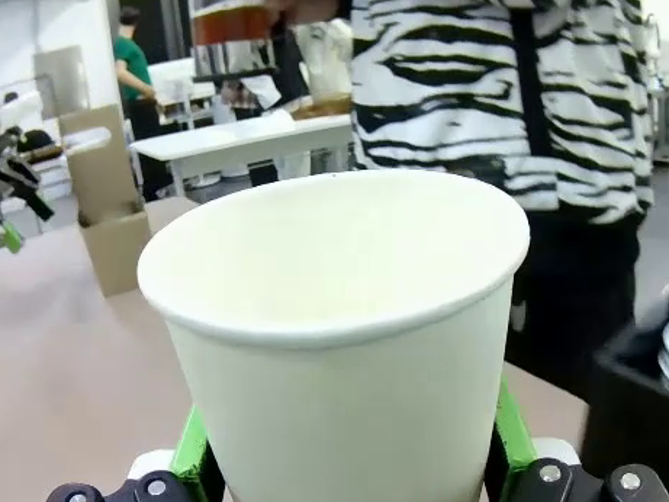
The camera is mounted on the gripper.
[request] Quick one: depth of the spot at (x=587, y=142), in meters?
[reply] 0.443
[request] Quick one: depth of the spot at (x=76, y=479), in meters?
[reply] 0.311
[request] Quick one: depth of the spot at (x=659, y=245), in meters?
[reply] 2.679
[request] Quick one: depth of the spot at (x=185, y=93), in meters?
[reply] 4.956
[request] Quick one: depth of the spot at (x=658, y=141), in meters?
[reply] 4.337
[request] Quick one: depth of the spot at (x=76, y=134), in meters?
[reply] 0.617
